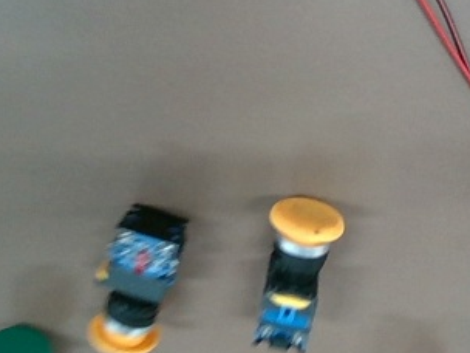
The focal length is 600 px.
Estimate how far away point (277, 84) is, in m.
0.30
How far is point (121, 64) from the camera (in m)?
0.30
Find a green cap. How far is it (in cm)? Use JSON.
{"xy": [14, 352], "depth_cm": 34.8}
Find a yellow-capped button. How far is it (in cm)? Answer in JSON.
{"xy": [306, 220], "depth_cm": 30.5}
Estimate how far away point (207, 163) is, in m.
0.32
